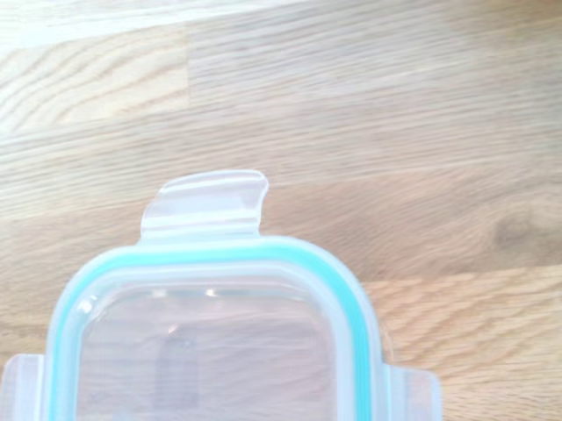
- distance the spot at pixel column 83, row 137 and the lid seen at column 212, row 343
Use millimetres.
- It comes to 132 mm.
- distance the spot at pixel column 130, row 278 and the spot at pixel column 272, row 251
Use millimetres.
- It comes to 72 mm.
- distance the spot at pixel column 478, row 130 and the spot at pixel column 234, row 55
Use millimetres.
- It comes to 130 mm.
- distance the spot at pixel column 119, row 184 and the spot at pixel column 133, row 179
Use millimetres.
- It comes to 8 mm.
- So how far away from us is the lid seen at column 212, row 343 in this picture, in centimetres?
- The lid seen at column 212, row 343 sits about 24.9 cm away.
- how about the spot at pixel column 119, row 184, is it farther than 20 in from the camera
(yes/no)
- no
